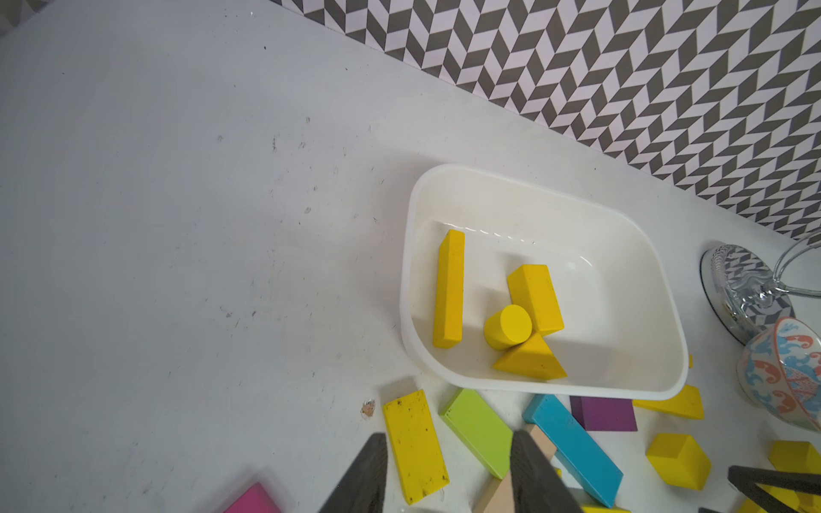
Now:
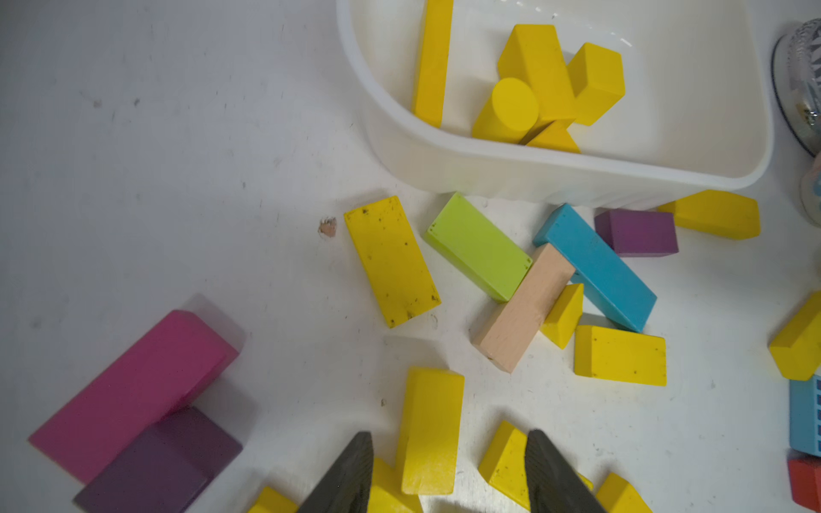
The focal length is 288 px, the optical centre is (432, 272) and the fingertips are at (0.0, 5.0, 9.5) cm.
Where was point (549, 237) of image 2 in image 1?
[535, 418]
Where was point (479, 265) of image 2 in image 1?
[480, 446]
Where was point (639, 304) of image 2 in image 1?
[608, 482]
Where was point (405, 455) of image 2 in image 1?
out of view
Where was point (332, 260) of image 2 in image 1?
[368, 436]
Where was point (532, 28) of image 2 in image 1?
[533, 267]
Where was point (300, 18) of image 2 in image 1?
[367, 251]
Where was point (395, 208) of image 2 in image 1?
[421, 400]
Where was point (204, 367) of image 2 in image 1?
out of view
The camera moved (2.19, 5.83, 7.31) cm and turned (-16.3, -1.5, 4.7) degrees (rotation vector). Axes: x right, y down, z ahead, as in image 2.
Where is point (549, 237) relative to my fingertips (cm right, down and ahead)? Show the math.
In image 1: (535, 418)
Lens distortion: small, but non-square pixels can throw off triangulation
Estimated depth ≈ 18.7 cm
Right of the camera = (x − centre x) × depth ÷ focal length = (549 − 432) × 18.7 ÷ 288 = 7.6 cm
Down from the camera = (y − centre y) × depth ÷ focal length = (237 − 272) × 18.7 ÷ 288 = -2.3 cm
From the fingertips = (right, down, depth) − fingertips = (7.6, -2.3, 18.7) − (0.0, 5.0, 9.5) = (7.6, -7.3, 9.2) cm
Between the fingers? no
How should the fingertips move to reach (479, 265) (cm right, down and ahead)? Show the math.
In image 1: (480, 446)
Lens distortion: small, but non-square pixels can throw off triangulation
Estimated depth ≈ 17.2 cm
Right of the camera = (x − centre x) × depth ÷ focal length = (479 − 432) × 17.2 ÷ 288 = 2.8 cm
Down from the camera = (y − centre y) × depth ÷ focal length = (265 − 272) × 17.2 ÷ 288 = -0.4 cm
From the fingertips = (right, down, depth) − fingertips = (2.8, -0.4, 17.2) − (0.0, 5.0, 9.5) = (2.8, -5.4, 7.7) cm
Between the fingers? no
